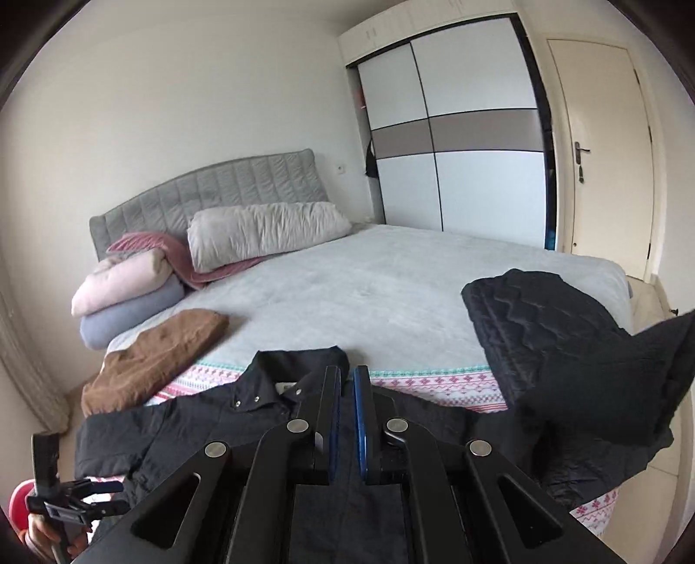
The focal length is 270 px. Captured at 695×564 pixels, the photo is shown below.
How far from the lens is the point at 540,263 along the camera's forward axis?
80.9cm

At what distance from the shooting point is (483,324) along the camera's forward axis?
538 millimetres

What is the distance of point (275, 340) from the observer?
0.689 m

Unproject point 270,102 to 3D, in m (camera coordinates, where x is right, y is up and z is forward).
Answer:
(-0.595, 1.564, 1.573)

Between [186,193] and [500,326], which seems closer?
[500,326]

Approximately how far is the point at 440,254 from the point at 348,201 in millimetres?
1553

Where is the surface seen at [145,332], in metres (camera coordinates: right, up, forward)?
(-0.725, -0.103, 0.757)

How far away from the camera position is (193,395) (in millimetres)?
491

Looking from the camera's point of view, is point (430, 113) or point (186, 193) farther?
point (430, 113)

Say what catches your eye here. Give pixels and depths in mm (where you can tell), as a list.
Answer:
- door [604, 152]
- wardrobe [456, 152]: 1651 mm
- raised sleeve [608, 382]

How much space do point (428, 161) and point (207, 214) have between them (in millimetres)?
1696

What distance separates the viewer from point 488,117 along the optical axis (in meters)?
1.306

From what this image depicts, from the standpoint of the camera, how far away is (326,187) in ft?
7.061

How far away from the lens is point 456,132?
156.3 centimetres

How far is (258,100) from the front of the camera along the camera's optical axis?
59.17 inches

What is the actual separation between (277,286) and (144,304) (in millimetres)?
644

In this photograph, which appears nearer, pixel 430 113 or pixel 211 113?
pixel 211 113

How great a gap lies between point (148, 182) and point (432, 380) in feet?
6.014
